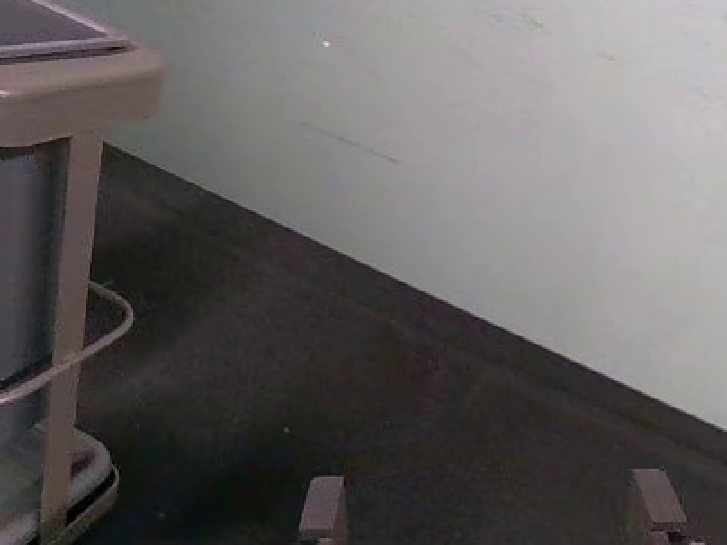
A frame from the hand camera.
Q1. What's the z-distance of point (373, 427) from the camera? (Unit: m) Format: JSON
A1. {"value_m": 0.324}

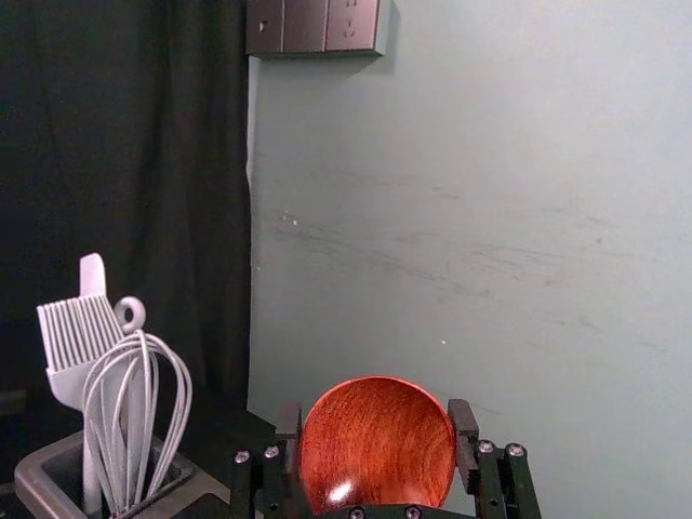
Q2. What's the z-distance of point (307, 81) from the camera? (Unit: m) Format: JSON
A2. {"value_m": 0.750}

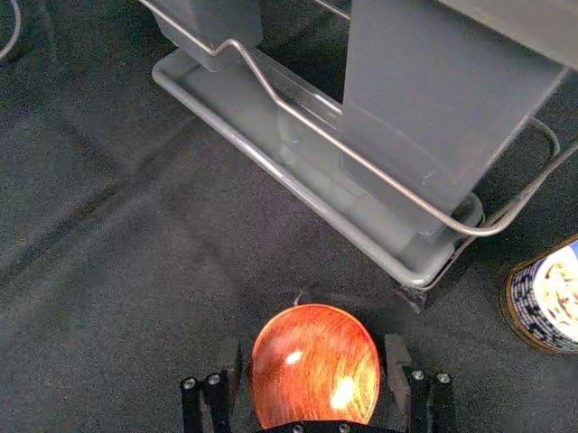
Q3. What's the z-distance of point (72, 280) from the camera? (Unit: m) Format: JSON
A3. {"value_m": 0.215}

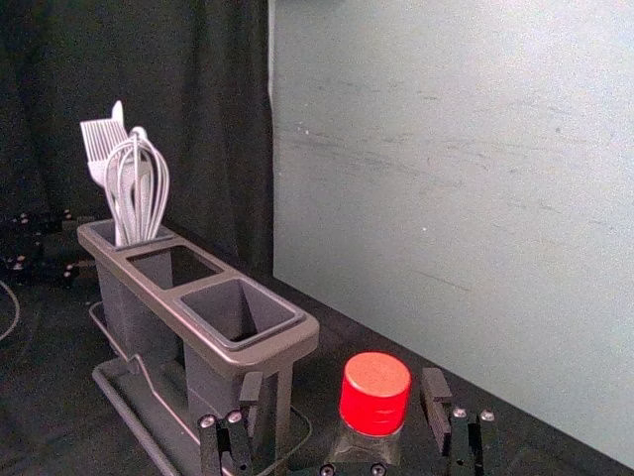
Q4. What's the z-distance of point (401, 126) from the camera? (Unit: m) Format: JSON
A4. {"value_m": 0.732}

